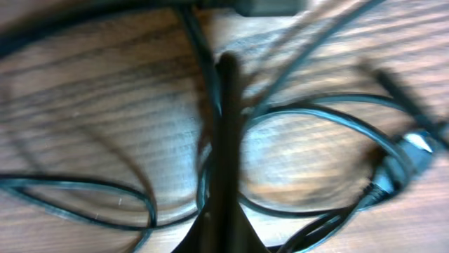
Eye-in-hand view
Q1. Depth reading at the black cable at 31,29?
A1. around 7.5 cm

